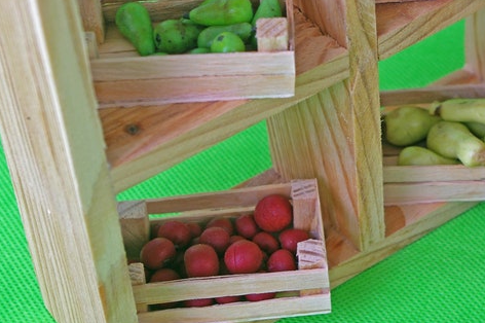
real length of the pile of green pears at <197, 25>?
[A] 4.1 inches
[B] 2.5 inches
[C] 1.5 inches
C
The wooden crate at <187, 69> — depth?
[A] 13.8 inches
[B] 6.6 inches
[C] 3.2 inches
A
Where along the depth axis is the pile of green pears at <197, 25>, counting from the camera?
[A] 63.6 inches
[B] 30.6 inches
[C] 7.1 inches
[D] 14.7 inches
D
